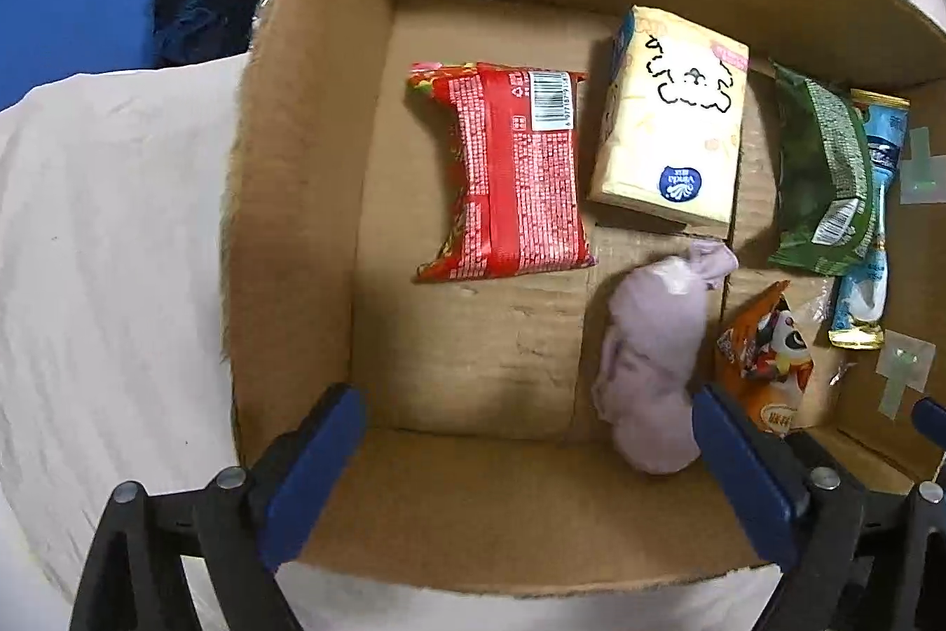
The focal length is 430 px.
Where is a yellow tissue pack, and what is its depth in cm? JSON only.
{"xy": [670, 116], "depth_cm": 16.7}
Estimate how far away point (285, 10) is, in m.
0.101
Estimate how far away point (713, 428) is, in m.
0.097
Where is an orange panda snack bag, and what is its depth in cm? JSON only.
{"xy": [766, 356], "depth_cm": 17.7}
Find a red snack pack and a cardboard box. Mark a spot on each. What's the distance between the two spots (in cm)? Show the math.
Red snack pack: at (514, 174), depth ≈ 17.4 cm
Cardboard box: at (311, 153), depth ≈ 14.0 cm
Gap across the image ≈ 7.4 cm
Depth gap = 17.4 - 14.0 = 3.4 cm
Distance = √(gap across the image² + depth gap²) = √(7.4² + 3.4²) = 8.1 cm
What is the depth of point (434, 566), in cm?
11.8
